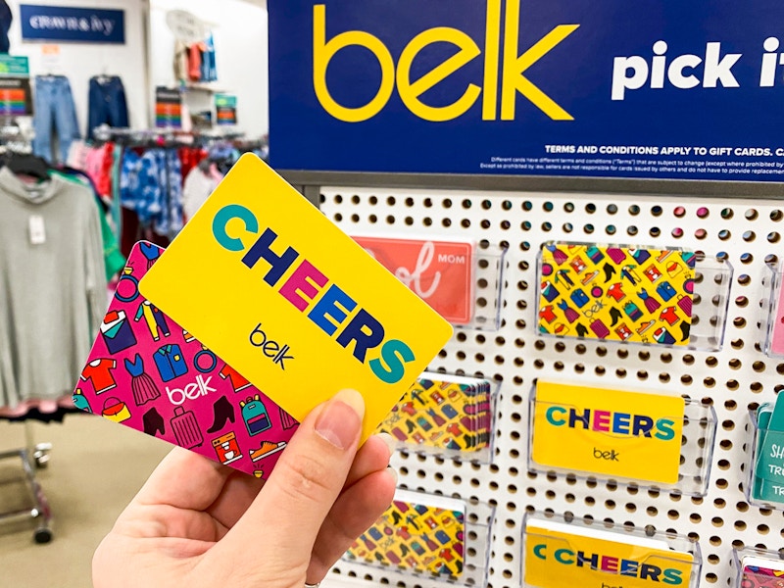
Input: Would you say point 744,497 or the pink card with clothing icons at 175,382 is farther from the camera?
Output: point 744,497
Input: What's the depth to the yellow gift card at 292,298?
Output: 33.1 cm
Input: i need the depth for point 615,34
Output: 38.0 cm
Input: what's the real distance the pink card with clothing icons at 175,382 to the yellow gift card at 292,298
Output: 4.7 cm
